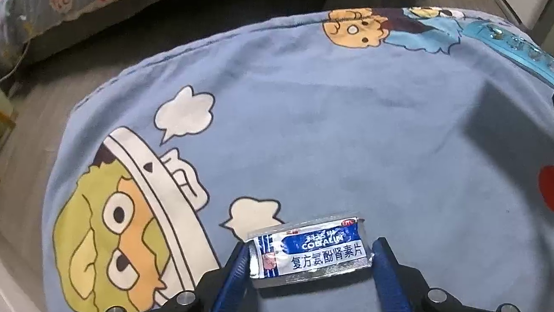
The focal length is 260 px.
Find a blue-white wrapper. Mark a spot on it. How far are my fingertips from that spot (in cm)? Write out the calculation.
Where the fingertips would meet: at (312, 249), depth ≈ 13.1 cm
Blue-white wrapper: at (328, 246), depth ≈ 11.5 cm
Ahead = object depth - fingertip depth = 11.5 - 13.1 = -1.6 cm
Right of the fingertips ≈ 0.7 cm
Down from the fingertips ≈ -0.5 cm
Distance = √(ahead² + right² + down²) = √((-1.6)² + 0.7² + (-0.5)²) = 1.8 cm
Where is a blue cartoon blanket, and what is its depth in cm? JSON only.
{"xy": [393, 116], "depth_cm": 15.3}
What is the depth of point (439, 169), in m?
0.140
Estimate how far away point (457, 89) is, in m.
0.161
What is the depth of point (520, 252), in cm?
11.7
